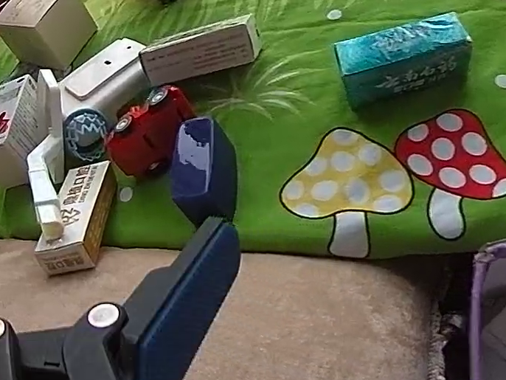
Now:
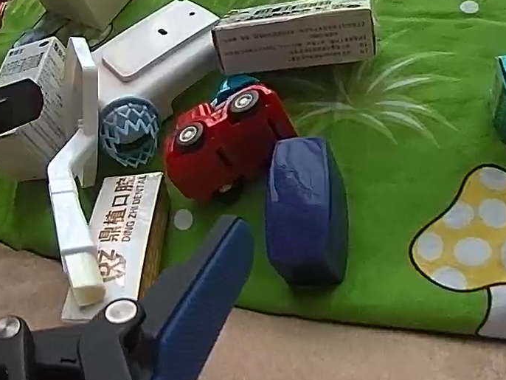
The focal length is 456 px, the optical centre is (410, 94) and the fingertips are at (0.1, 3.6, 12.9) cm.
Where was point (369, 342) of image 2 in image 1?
[247, 263]
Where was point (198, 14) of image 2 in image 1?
[133, 47]
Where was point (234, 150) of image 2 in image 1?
[155, 135]
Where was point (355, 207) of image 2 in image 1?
[242, 168]
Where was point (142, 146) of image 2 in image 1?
[97, 147]
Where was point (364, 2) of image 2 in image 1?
[243, 20]
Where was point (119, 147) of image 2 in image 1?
[80, 147]
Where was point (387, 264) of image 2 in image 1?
[263, 206]
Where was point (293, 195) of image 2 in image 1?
[190, 159]
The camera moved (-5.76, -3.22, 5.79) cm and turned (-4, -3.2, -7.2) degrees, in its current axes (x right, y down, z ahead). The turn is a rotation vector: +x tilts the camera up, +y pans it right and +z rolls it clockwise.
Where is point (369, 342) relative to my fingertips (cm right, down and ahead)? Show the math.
In image 1: (247, 263)
Lens distortion: too large to triangulate
Depth ≈ 13.8 cm
Right of the camera ≈ -1.4 cm
Down from the camera ≈ 8.5 cm
From the fingertips = (right, down, depth) - fingertips = (-1.4, 8.5, 13.8) - (0.1, 3.6, 12.9) = (-1.5, 4.9, 0.9) cm
Would the fingertips close on that exact spot? no
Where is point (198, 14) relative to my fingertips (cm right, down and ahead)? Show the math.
In image 1: (133, 47)
Lens distortion: too large to triangulate
Depth ≈ 22.7 cm
Right of the camera ≈ -11.6 cm
Down from the camera ≈ -4.4 cm
From the fingertips = (right, down, depth) - fingertips = (-11.6, -4.4, 22.7) - (0.1, 3.6, 12.9) = (-11.7, -8.0, 9.8) cm
Would the fingertips close on that exact spot? no
